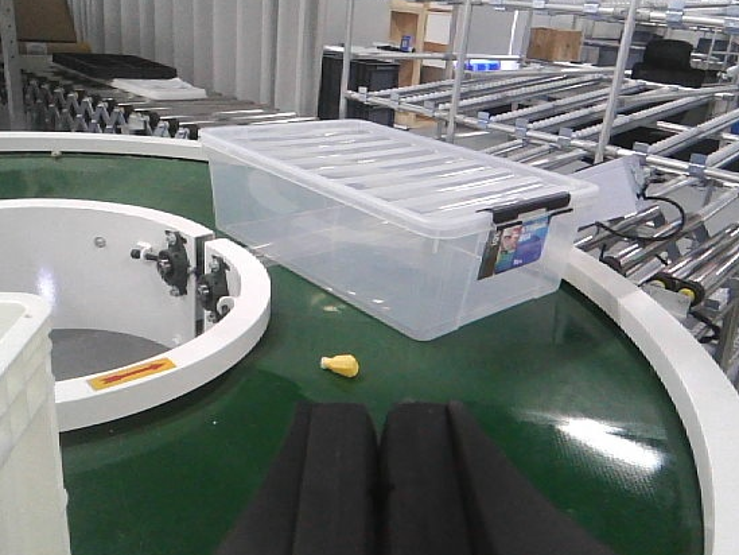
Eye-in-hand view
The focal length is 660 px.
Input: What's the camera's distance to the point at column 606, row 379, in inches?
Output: Approximately 32.1 inches
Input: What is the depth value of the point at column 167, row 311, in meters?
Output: Approximately 1.144 meters
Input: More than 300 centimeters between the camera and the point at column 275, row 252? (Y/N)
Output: N
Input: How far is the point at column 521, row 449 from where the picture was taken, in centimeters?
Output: Approximately 67.1 centimeters
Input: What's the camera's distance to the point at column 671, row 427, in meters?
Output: Approximately 0.725 meters
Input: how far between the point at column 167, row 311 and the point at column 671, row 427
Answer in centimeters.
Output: Approximately 79.9 centimeters
